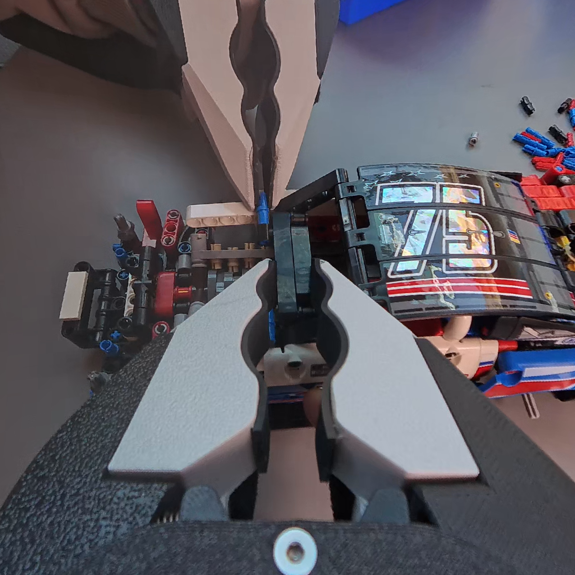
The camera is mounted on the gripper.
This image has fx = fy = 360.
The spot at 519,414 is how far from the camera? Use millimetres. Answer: 180
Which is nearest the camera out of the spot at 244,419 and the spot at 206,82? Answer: spot at 244,419
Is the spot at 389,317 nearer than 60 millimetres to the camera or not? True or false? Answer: False.
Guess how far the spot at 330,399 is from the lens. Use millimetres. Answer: 76
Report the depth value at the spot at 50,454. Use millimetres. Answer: 66
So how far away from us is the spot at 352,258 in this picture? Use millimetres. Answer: 139
